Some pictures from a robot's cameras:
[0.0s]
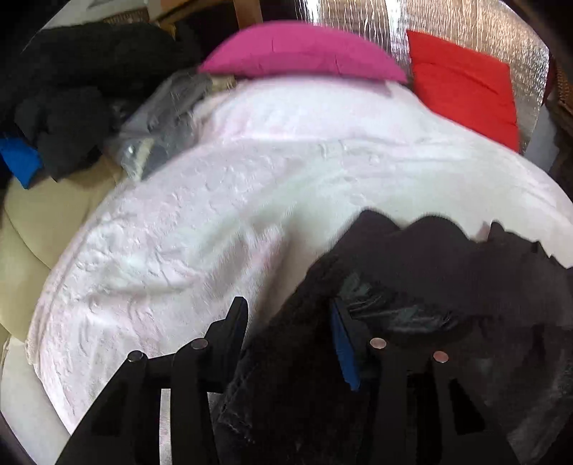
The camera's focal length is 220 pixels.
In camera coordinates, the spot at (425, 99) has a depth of 44.1 cm.
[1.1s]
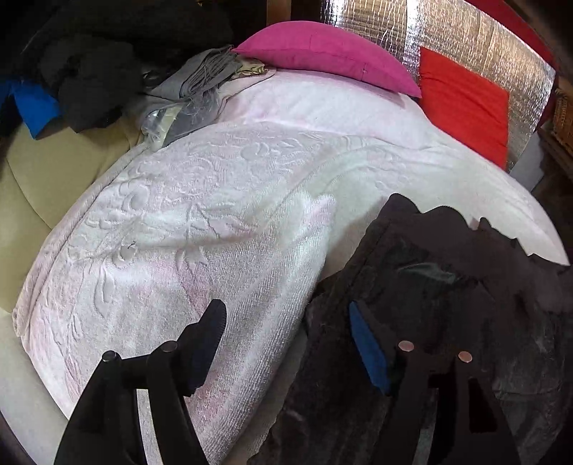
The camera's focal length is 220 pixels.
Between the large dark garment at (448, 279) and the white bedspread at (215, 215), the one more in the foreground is the large dark garment.
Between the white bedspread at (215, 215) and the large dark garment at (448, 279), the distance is 22.7 cm.
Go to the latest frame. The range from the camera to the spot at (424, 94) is 49.0 cm.
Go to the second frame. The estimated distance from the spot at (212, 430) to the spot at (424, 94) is 89.7 cm.
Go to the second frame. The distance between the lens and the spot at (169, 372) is 5.7 cm.
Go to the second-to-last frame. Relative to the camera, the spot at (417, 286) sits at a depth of 12.7 cm.
